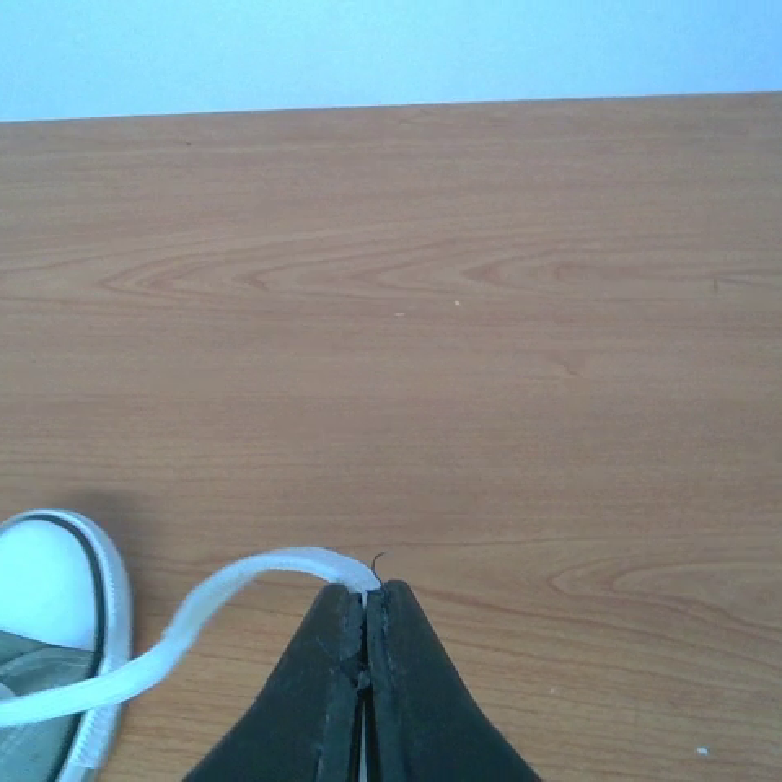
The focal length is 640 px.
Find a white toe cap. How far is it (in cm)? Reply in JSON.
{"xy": [26, 585], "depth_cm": 26.2}
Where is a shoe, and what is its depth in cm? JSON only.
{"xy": [31, 618], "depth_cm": 25.4}
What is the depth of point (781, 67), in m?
0.468
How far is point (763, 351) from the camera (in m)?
0.348
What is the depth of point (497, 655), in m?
0.271
